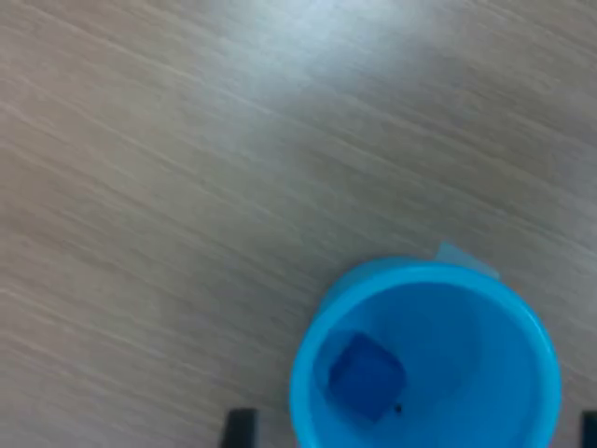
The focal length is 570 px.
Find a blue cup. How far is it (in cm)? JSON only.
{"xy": [485, 372], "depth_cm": 26.1}
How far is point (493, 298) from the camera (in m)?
0.208
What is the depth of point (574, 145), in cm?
27.4
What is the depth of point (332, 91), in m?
0.273
